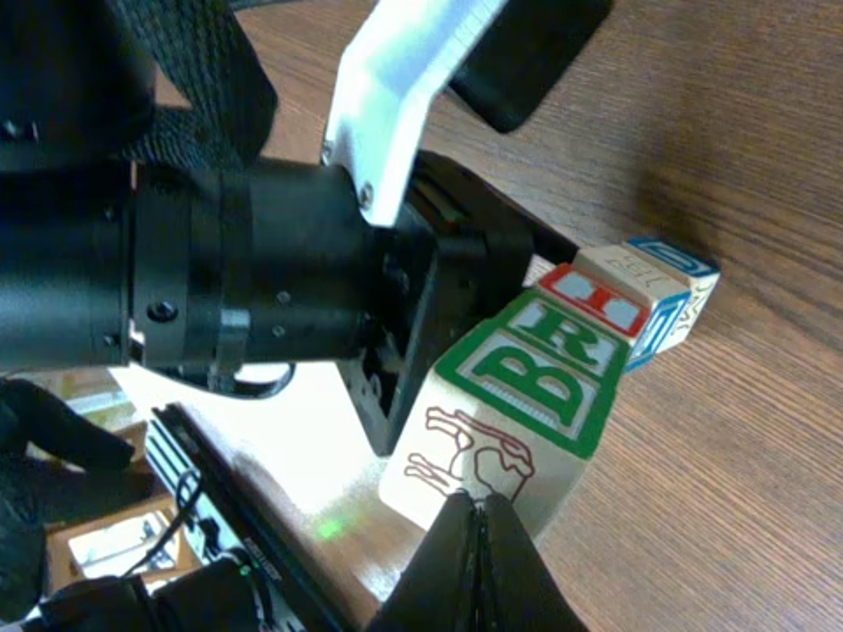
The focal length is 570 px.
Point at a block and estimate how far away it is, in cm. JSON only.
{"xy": [511, 409], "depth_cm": 9.8}
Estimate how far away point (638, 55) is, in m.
0.219
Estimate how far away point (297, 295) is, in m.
0.142
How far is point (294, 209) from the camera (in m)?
0.143
